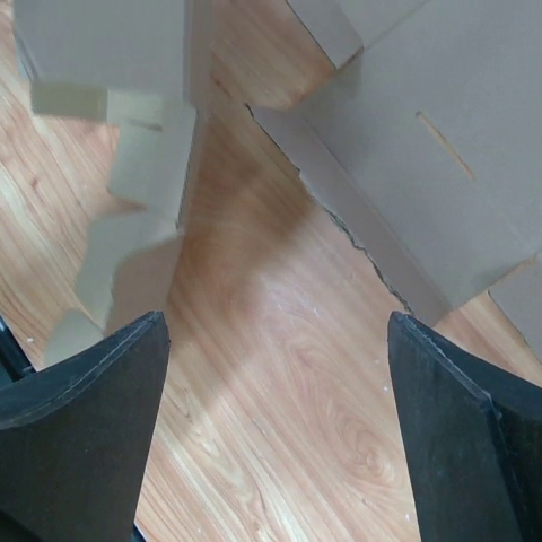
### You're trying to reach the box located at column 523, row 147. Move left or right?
right

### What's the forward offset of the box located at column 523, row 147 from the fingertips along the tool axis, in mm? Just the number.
178

